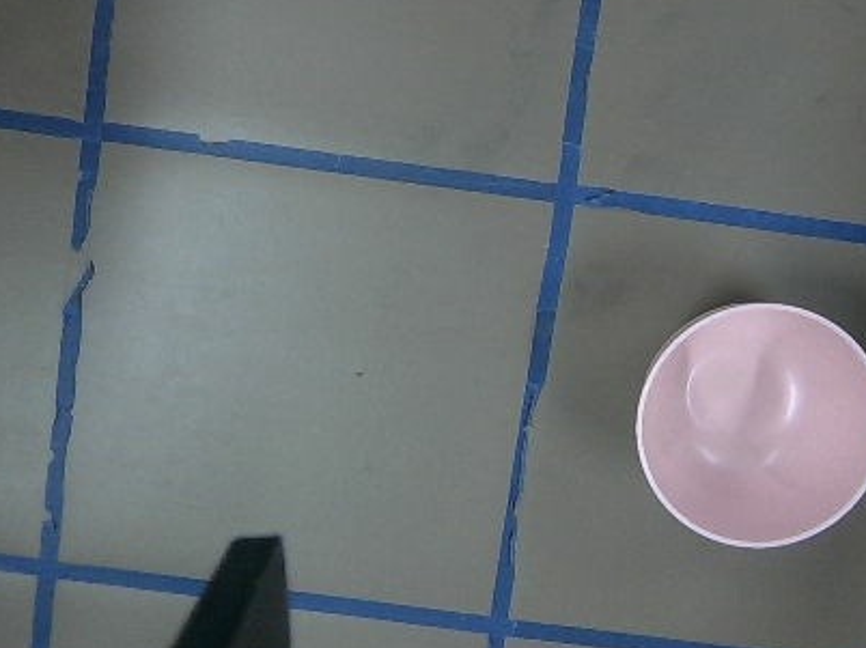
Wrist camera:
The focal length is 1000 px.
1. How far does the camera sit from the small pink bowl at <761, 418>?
52.8cm
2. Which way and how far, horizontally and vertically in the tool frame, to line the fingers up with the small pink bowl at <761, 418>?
right by 11.7cm and down by 9.9cm
